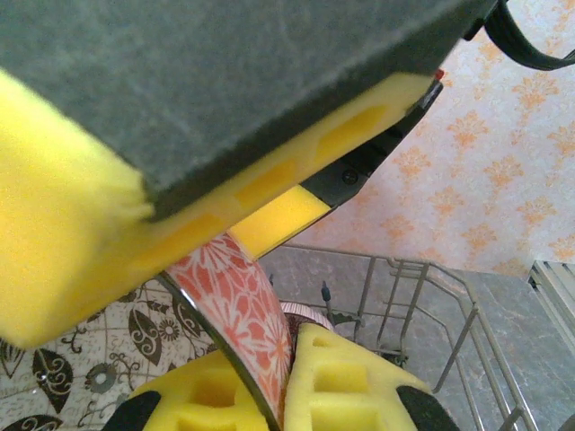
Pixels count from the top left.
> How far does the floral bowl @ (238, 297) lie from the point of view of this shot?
About 0.07 metres
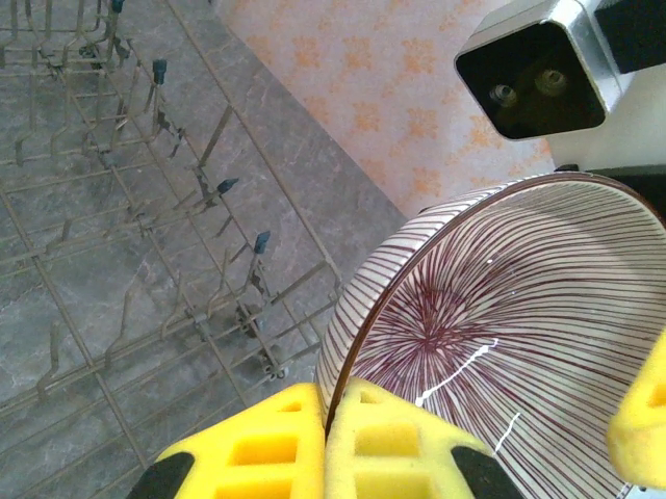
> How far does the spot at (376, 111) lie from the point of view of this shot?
About 0.65 metres
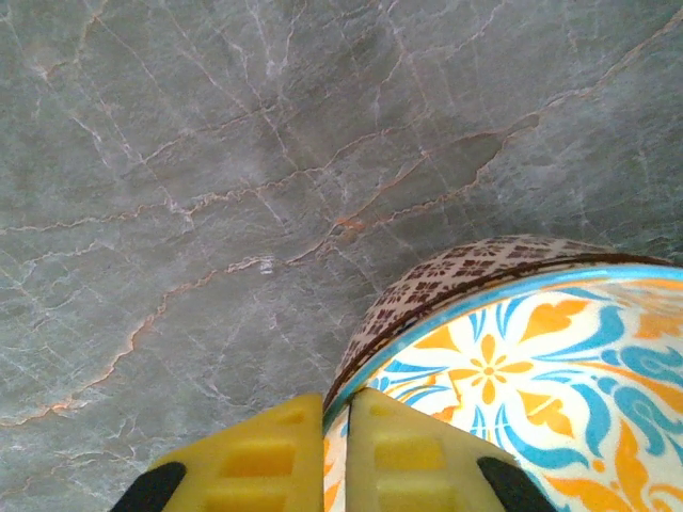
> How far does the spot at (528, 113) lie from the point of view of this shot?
About 0.13 metres
